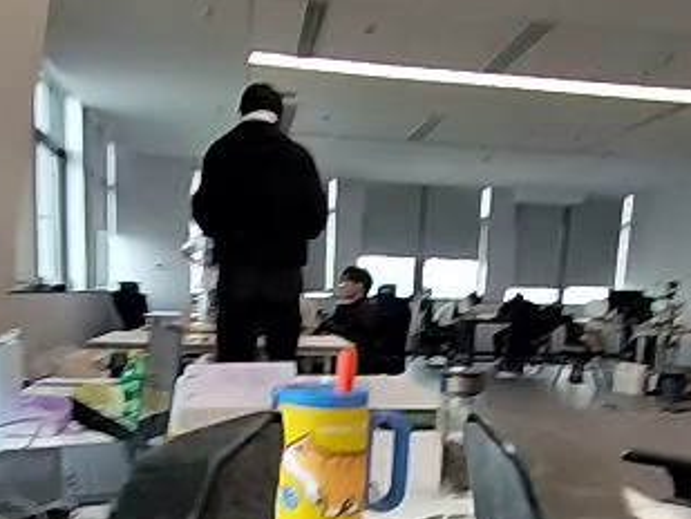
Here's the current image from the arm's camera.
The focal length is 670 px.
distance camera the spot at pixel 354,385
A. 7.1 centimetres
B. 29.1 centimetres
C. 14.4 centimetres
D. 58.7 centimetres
D.
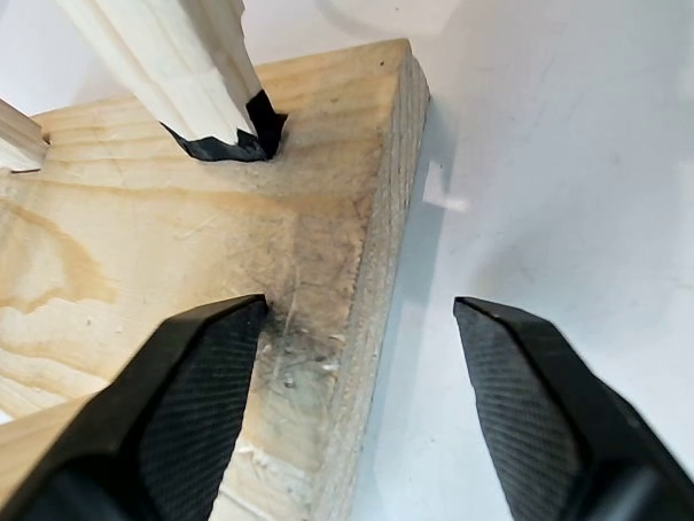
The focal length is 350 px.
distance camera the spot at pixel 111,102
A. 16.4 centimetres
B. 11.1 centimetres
A.
